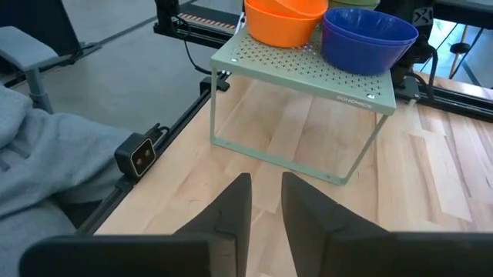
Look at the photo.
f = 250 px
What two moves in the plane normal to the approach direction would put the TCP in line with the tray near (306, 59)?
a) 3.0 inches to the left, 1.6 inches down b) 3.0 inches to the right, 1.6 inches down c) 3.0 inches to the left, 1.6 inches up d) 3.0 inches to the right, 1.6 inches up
d
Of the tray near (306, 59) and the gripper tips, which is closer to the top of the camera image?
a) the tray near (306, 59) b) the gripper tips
a
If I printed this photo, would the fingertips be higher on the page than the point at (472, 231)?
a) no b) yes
b
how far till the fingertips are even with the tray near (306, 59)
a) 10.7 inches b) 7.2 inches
a
